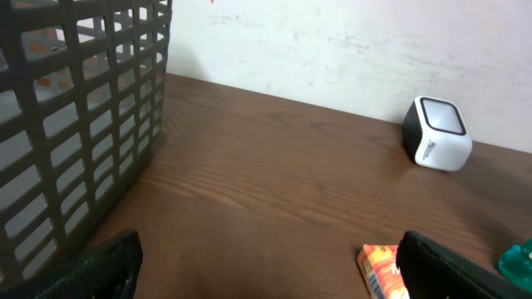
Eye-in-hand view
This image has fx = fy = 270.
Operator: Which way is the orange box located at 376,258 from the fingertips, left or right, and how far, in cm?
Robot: I need to move sideways to line up with the orange box located at 376,258, and the move is 10.5 cm to the right.
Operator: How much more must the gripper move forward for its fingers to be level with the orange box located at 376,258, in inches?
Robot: Only counting the approach direction, the orange box located at 376,258 is forward of the fingertip plane by 4.6 in.
